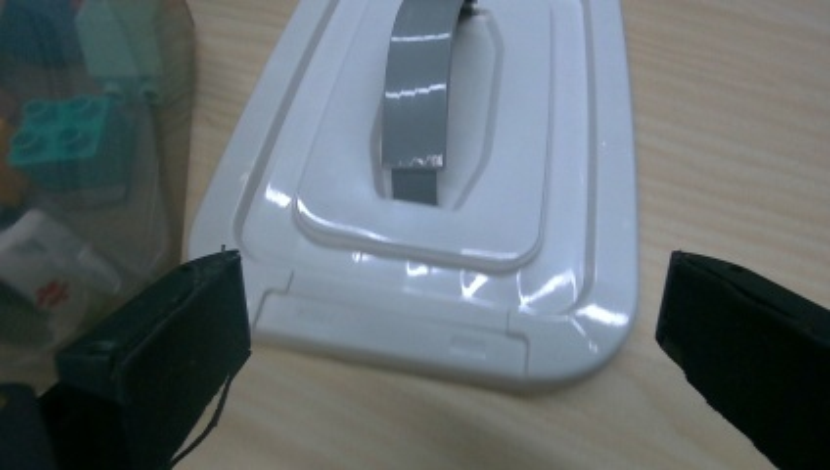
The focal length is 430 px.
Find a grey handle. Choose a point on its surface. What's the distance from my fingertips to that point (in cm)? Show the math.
Where the fingertips would meet: pixel (447, 259), depth ~ 11.2 cm
Grey handle: pixel (419, 59), depth ~ 15.5 cm
Forward = object depth - fingertip depth = 15.5 - 11.2 = 4.3 cm
Right of the fingertips ~ -0.7 cm
Down from the fingertips ~ -7.0 cm
Distance = sqrt(forward**2 + right**2 + down**2) = sqrt(4.3**2 + (-0.7)**2 + (-7.0)**2) = 8.2 cm
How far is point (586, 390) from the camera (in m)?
0.146
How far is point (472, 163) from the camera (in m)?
0.178
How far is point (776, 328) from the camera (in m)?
0.061
